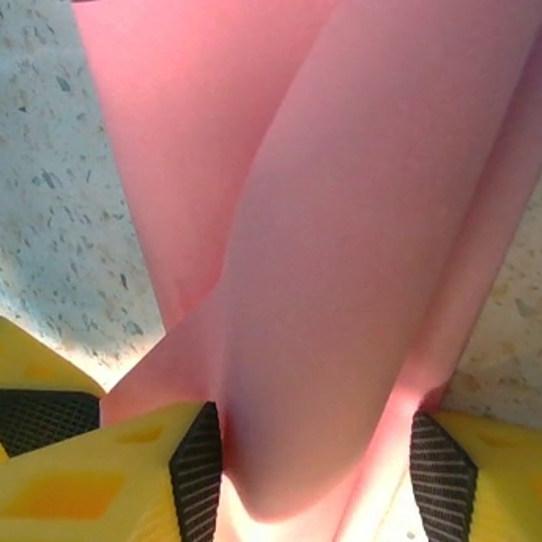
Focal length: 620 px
The range from the camera to the pink paper sheet at pixel x=331, y=126 is seven centimetres.
For the arm to point straight at the pink paper sheet at pixel x=331, y=126, its up/down shift in the gripper's own frame is five centimetres up.
